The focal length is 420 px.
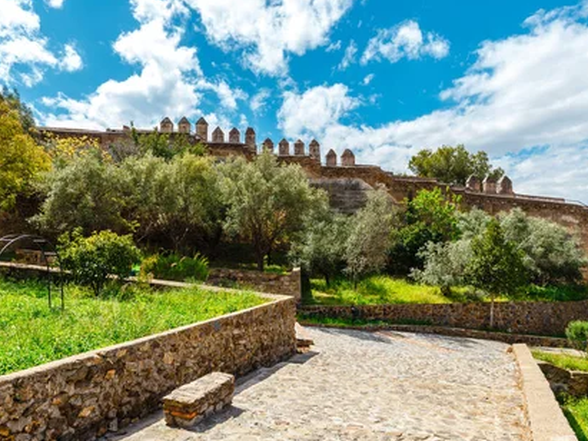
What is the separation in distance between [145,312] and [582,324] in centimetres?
1831

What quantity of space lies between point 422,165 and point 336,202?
19371 millimetres

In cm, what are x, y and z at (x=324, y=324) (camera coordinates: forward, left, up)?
(1624, -111, -399)

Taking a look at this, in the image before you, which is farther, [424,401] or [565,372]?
[565,372]

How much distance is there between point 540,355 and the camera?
42.0 feet

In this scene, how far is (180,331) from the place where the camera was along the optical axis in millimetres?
6025

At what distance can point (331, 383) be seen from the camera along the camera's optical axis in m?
7.63

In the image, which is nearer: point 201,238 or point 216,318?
point 216,318

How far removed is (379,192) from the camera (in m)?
23.6

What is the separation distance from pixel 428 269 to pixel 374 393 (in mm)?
15220

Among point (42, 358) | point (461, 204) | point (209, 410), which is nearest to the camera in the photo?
point (42, 358)

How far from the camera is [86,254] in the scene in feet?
31.2

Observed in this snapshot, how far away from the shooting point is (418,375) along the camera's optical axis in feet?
29.6

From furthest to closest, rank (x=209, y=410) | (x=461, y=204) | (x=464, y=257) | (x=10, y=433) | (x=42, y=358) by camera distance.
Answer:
(x=461, y=204)
(x=464, y=257)
(x=209, y=410)
(x=42, y=358)
(x=10, y=433)

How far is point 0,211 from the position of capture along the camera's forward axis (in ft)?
63.1

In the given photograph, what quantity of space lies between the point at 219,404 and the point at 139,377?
44.9 inches

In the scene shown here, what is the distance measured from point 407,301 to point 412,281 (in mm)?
4408

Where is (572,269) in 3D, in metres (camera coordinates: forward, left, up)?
(24.91, -15.54, -2.78)

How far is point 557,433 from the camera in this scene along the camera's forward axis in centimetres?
491

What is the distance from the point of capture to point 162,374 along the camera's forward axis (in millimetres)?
5716

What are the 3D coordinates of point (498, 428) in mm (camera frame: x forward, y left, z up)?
(5893, -2739, -2811)

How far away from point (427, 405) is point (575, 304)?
20.4 metres

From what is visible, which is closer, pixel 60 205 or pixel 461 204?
pixel 60 205
